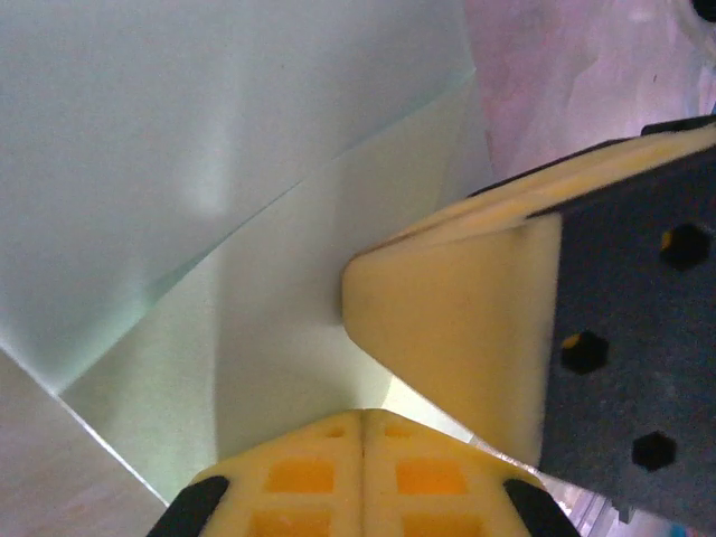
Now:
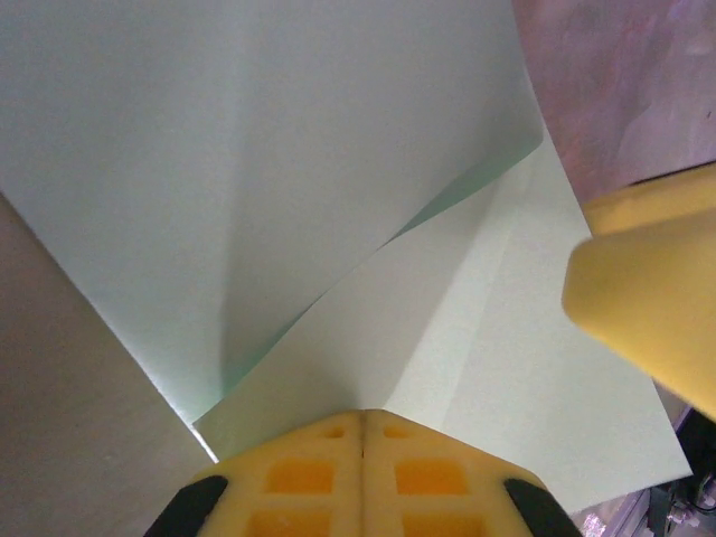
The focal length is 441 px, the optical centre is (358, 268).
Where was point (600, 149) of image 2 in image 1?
[549, 98]
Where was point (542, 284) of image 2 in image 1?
hidden
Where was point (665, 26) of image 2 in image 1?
out of view
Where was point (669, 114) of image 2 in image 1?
[617, 72]
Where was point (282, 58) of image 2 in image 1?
out of view
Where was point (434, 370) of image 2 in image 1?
hidden
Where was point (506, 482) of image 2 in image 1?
on the gripper
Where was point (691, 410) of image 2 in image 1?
hidden
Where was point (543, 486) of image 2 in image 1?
on the gripper
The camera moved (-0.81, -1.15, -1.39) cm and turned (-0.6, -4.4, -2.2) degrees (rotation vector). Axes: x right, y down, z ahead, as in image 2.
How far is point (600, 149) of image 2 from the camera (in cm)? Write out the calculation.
Same point in image 1: (549, 98)
Lens distortion: small
Without the rotation = (549, 98) rotated by (0.6, 4.4, 2.2) degrees = (598, 95)
Shift in y = 95 - 149 = -54 px
Pixels from centre = 95 - 268 = -173 px
Depth = (focal length × move down - pixels from centre × move ahead) / shift = (441 × (-1.15) - (-173) × (-1.39)) / (-54) = (-507.15 - 240.47) / (-54) = -747.62 / (-54) = 13.8 cm
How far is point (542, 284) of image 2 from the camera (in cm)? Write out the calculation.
Same point in image 1: hidden, so can't triangulate
Depth ≈ 12.2 cm
